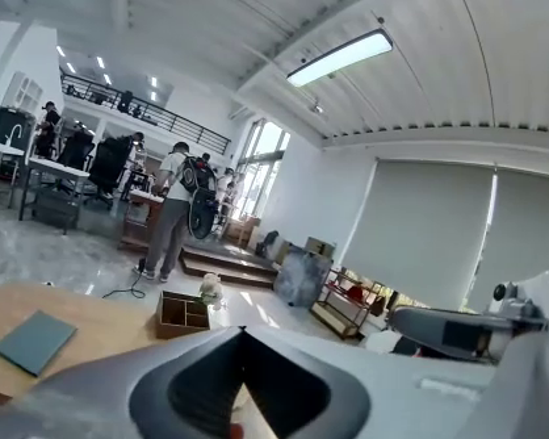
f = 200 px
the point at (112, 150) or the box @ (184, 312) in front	the box @ (184, 312)
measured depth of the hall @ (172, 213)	163cm
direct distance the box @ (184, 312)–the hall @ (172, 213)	120cm
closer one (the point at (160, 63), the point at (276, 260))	the point at (160, 63)
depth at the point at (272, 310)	222cm
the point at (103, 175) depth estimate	245cm
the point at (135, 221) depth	223cm
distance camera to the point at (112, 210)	241cm
